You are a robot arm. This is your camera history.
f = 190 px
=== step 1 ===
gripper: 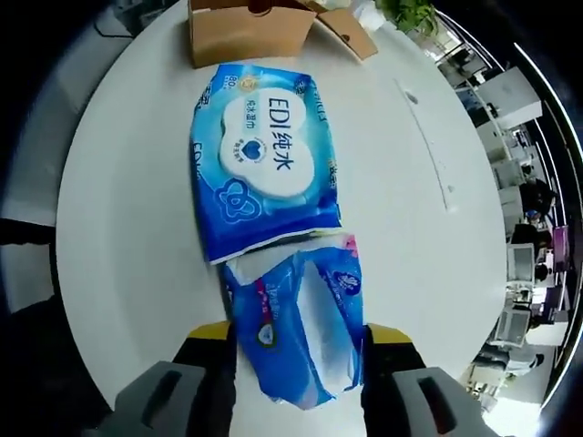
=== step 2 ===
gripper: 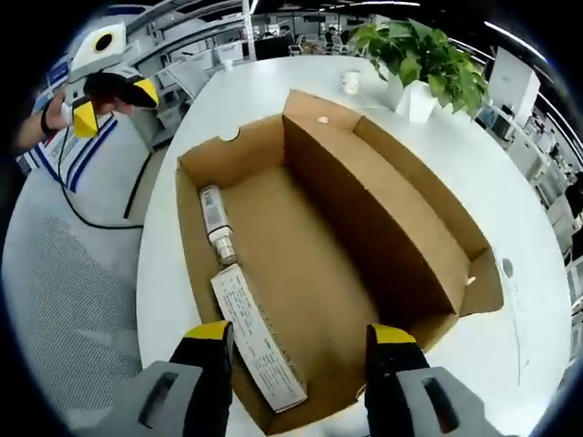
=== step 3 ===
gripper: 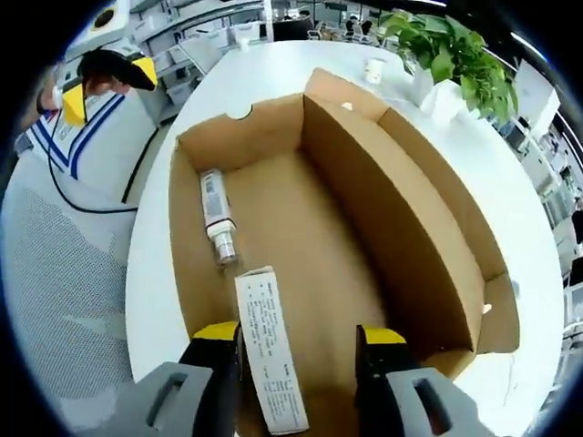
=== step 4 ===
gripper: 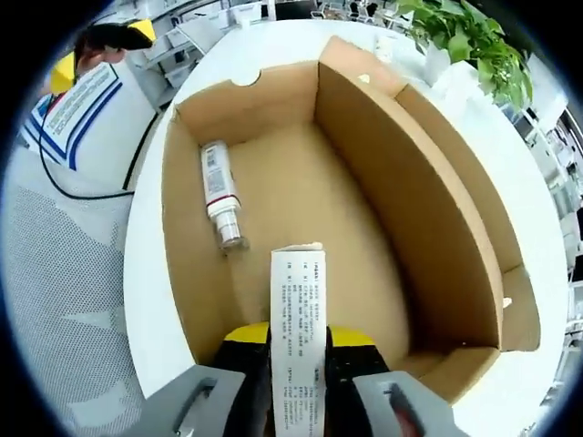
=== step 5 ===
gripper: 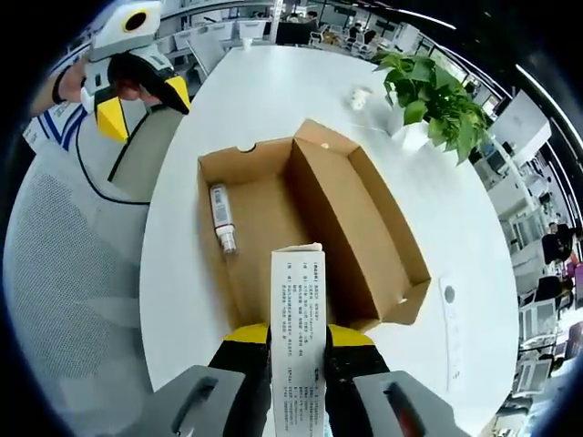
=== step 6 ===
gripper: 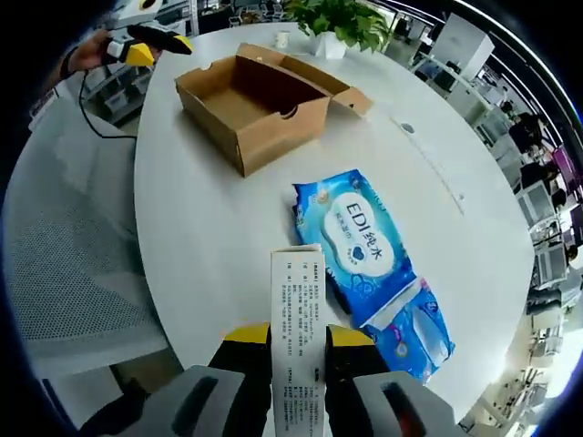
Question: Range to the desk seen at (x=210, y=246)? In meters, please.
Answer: approx. 0.228 m

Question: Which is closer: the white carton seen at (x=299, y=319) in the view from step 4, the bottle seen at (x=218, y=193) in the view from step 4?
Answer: the white carton

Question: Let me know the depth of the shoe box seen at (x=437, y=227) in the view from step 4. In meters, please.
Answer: approx. 0.106 m

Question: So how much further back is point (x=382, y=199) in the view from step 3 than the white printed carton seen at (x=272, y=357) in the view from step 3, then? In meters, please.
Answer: approx. 0.054 m

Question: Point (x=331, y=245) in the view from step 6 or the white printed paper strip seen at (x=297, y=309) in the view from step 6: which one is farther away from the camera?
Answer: point (x=331, y=245) in the view from step 6

